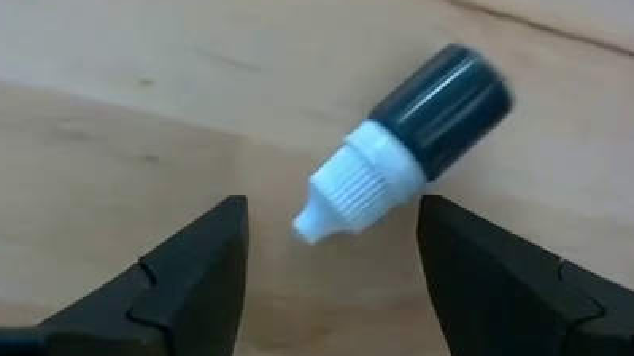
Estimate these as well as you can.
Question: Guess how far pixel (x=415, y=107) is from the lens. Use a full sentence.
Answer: From where the picture was taken, pixel (x=415, y=107) is about 100mm away.

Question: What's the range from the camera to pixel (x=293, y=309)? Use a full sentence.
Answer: The z-distance from the camera to pixel (x=293, y=309) is 113mm.

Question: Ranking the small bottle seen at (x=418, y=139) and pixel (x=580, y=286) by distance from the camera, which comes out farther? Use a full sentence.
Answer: Between the small bottle seen at (x=418, y=139) and pixel (x=580, y=286), the one lying at greater depth is the small bottle seen at (x=418, y=139).

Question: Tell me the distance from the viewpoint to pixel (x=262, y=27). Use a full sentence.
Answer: The z-distance from the camera to pixel (x=262, y=27) is 106mm.

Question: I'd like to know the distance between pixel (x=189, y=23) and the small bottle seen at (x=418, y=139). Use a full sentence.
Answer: The straight-line distance between pixel (x=189, y=23) and the small bottle seen at (x=418, y=139) is 52mm.

